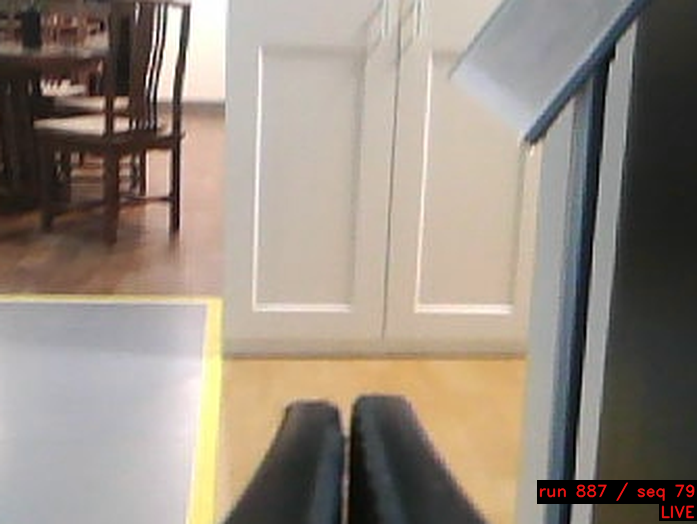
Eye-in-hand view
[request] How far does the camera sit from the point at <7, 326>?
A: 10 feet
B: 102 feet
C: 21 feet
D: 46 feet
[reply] A
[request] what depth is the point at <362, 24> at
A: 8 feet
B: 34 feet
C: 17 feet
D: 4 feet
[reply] A
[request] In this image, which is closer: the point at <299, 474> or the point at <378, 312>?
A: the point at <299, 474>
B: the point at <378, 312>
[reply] A
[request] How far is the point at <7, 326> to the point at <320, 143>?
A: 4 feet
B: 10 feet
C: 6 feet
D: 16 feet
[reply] A
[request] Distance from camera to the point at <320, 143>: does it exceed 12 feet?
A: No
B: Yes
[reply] A
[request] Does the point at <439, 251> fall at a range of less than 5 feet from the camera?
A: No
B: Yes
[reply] A
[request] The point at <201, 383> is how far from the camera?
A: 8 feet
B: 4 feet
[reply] A
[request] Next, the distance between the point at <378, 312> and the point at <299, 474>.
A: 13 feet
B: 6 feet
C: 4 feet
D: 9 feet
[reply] D
